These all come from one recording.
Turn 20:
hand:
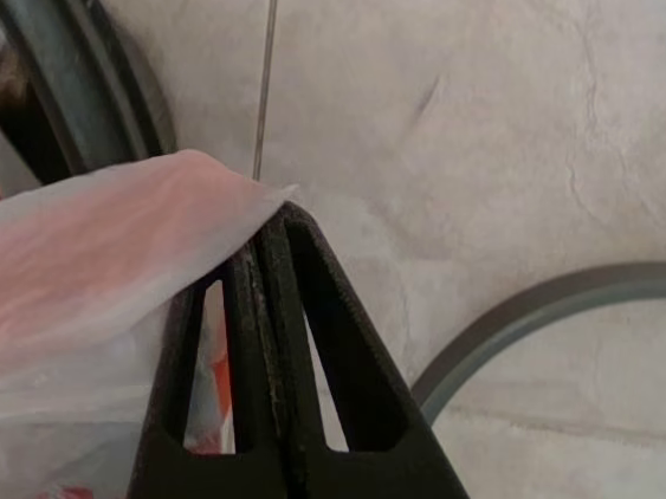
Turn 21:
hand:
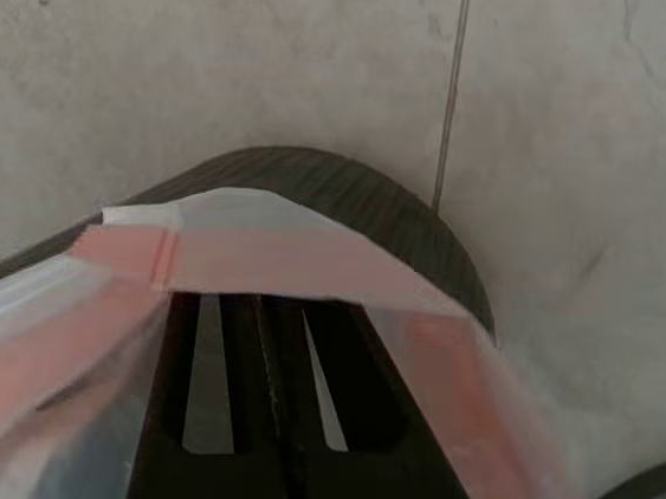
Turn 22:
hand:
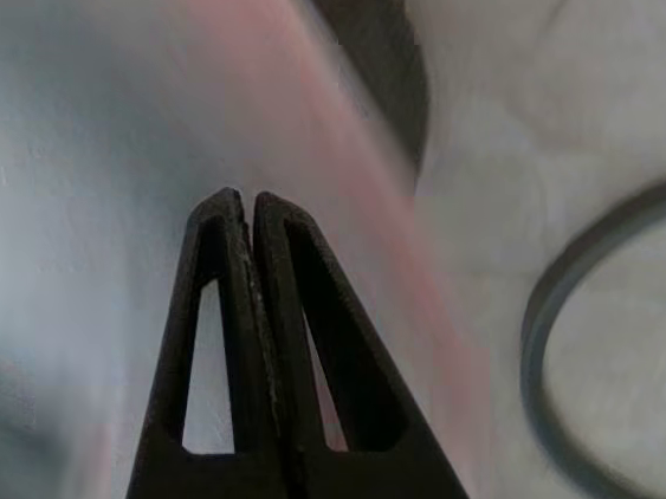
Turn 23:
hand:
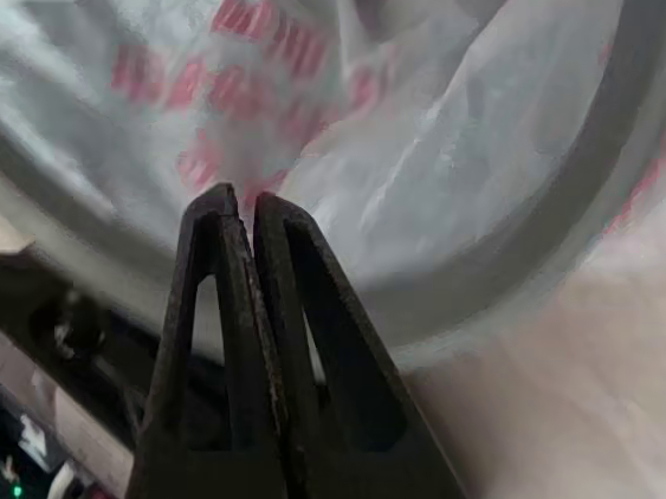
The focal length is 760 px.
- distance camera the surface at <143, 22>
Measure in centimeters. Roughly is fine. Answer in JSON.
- {"value_cm": 25}
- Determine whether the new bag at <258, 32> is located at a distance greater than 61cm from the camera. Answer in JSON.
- {"value": false}
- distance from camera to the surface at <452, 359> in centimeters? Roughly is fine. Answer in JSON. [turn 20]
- {"value_cm": 39}
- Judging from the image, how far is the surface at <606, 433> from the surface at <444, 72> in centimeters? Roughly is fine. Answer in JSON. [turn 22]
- {"value_cm": 24}
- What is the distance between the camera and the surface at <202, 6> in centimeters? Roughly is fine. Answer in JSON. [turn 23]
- {"value_cm": 25}
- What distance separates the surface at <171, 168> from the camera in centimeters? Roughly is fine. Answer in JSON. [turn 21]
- {"value_cm": 40}
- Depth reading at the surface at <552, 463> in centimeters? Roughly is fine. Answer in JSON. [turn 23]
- {"value_cm": 64}
